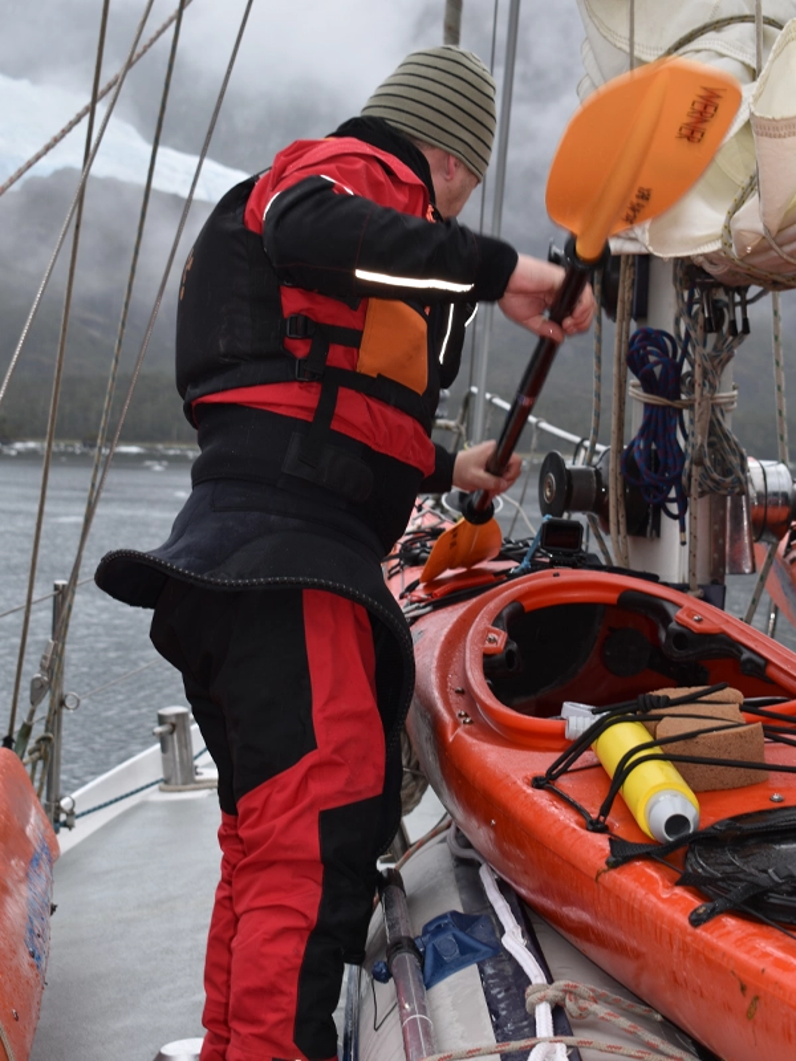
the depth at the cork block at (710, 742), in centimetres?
263 centimeters

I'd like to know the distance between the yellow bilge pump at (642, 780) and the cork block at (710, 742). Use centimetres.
16 centimeters

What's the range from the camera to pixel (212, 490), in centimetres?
286 centimeters

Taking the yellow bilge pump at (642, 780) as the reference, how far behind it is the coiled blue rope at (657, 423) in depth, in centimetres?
182 centimeters

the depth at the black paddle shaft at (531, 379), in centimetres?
337 centimeters

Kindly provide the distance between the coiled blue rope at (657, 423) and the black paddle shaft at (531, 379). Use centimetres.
109 centimeters

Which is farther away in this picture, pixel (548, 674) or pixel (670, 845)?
Pixel (548, 674)

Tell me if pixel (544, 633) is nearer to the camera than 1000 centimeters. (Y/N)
Y

